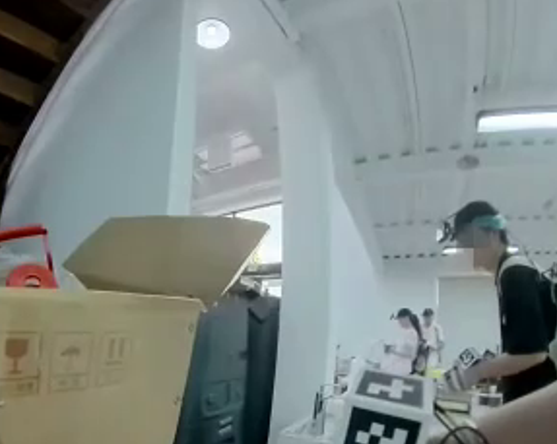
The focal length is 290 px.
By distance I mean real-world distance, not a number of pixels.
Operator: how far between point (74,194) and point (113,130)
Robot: 32 centimetres
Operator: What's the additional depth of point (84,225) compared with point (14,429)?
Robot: 81 centimetres
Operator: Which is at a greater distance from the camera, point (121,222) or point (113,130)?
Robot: point (113,130)
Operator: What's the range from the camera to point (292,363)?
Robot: 134 centimetres
